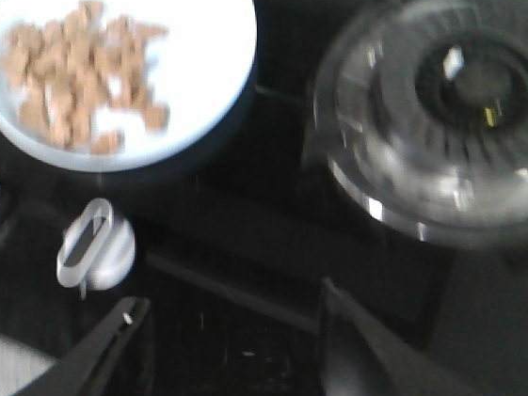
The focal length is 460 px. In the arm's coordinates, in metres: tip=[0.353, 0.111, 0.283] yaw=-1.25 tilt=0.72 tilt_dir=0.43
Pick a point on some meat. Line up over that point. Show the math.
Meat: at (80, 71)
Where the gripper would land: (260, 353)
Error right in the image ≈ -0.112 m
Error up in the image ≈ 0.182 m
Image right, in the arm's axes = (cos(yaw), sin(yaw)) = (cos(-1.25), sin(-1.25)) = (0.315, -0.949)
Image up, in the arm's axes = (-sin(yaw), cos(yaw)) = (0.949, 0.315)
Move = error right × image right + error up × image up = -0.112 × (0.315, -0.949) + 0.182 × (0.949, 0.315) = (0.137, 0.164) m
New position = tip + move = (0.353, 0.111) + (0.137, 0.164) = (0.490, 0.275) m
Length of the move = √(0.137² + 0.164²) = 0.214 m
Lined up already (within 0.02 m)? 0.214 ≥ 0.02, so no
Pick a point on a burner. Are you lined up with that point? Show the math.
Burner: at (439, 109)
Where the gripper would land: (260, 353)
Error right in the image ≈ 0.109 m
Error up in the image ≈ 0.130 m
Image right, in the arm's axes = (cos(yaw), sin(yaw)) = (cos(-1.25), sin(-1.25)) = (0.315, -0.949)
Image up, in the arm's axes = (-sin(yaw), cos(yaw)) = (0.949, 0.315)
Move = error right × image right + error up × image up = 0.109 × (0.315, -0.949) + 0.130 × (0.949, 0.315) = (0.158, -0.062) m
New position = tip + move = (0.353, 0.111) + (0.158, -0.062) = (0.511, 0.049) m
Length of the move = √(0.158² + (-0.062)²) = 0.170 m
Lined up (within 0.02 m)? 0.170 ≥ 0.02, so no
